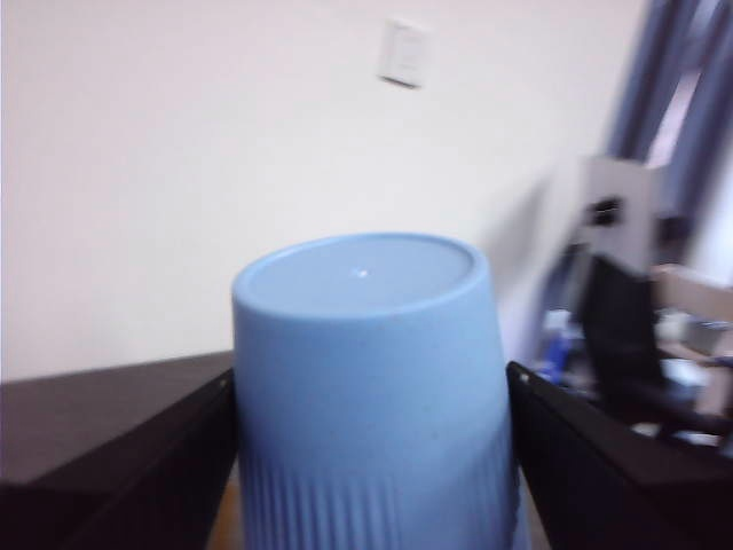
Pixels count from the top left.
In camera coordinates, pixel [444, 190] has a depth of 950 millimeters.
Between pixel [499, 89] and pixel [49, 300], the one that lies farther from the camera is pixel [499, 89].
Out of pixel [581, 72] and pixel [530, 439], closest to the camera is pixel [530, 439].
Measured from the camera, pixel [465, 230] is 1020 millimeters away.
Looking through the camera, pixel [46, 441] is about 578 millimeters away.
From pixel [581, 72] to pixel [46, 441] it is 1064 millimeters.
